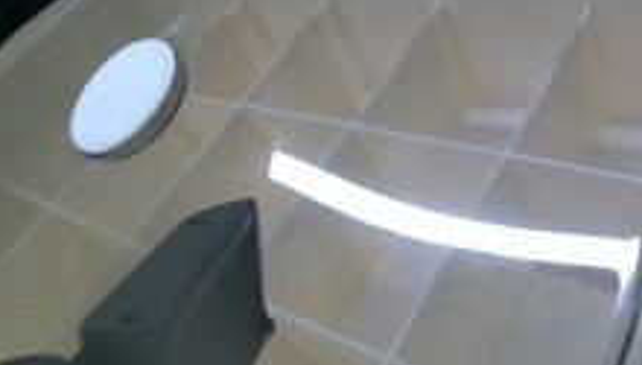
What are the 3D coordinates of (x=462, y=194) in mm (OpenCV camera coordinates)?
(44, 4, 194)

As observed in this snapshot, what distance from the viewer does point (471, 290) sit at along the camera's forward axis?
0.542 feet

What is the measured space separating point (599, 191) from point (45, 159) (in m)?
0.240

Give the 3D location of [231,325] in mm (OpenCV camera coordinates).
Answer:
(-12, 19, 89)

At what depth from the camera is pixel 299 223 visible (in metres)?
0.196

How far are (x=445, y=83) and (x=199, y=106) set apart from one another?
97 mm

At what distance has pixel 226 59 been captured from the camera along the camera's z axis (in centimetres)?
30.4

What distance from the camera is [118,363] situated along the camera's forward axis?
7.2 cm

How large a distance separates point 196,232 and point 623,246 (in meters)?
0.124

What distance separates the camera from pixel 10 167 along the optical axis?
0.295 meters

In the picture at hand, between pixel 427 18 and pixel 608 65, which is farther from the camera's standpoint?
pixel 427 18

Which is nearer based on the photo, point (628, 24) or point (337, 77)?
point (628, 24)

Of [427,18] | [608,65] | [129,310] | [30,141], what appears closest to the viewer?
[129,310]

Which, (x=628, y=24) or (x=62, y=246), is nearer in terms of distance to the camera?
(x=628, y=24)

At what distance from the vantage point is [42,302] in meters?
0.260

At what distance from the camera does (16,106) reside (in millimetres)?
298

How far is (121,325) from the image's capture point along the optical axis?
72 millimetres

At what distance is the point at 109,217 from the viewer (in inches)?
10.20

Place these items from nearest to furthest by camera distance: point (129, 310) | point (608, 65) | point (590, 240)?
point (129, 310)
point (590, 240)
point (608, 65)

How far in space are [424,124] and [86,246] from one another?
13.9 cm

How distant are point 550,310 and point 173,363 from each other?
0.452ft

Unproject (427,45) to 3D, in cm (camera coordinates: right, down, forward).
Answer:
(3.8, -4.9, 22.4)

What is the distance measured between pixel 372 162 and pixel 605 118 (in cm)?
8.3
